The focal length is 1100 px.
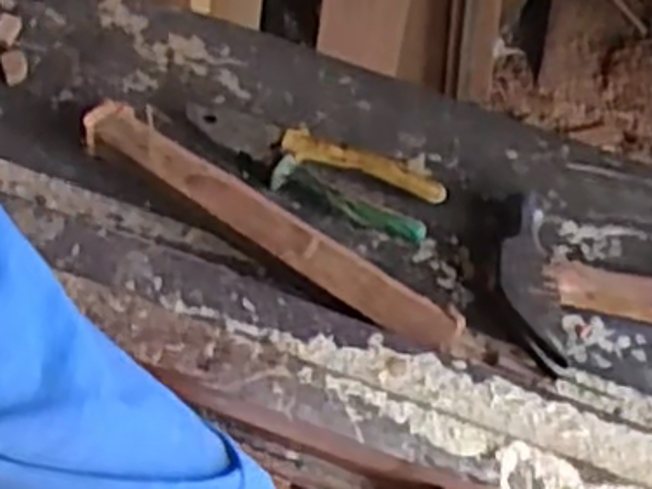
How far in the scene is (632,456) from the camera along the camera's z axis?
682 millimetres

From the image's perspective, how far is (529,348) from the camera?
765mm

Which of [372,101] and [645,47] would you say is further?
[645,47]

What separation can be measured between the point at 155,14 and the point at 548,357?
16.48 inches

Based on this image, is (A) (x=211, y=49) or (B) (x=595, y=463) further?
(A) (x=211, y=49)

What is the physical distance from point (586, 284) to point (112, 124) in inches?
13.87

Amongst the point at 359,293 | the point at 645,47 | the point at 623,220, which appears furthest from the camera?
the point at 645,47

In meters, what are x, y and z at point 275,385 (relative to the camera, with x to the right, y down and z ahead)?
(-0.031, 0.087, 0.679)

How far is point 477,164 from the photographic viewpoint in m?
0.850

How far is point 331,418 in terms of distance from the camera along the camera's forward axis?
2.193ft

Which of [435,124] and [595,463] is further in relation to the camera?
[435,124]

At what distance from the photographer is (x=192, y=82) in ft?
2.856

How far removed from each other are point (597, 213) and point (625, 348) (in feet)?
0.364

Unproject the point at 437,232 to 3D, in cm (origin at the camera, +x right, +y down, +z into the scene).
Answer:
(8.1, -0.9, 80.9)

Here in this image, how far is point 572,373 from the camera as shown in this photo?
0.759 meters

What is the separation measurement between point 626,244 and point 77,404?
24.29 inches

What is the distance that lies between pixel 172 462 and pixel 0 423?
0.062m

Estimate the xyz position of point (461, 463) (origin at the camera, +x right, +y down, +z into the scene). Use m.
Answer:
(0.080, 0.130, 0.659)

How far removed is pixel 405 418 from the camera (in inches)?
26.38

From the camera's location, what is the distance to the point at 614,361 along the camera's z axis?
0.772m

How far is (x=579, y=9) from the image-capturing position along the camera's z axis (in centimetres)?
195.5

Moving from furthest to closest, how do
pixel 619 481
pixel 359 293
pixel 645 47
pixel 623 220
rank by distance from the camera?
1. pixel 645 47
2. pixel 623 220
3. pixel 359 293
4. pixel 619 481

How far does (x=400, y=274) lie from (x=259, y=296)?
127mm
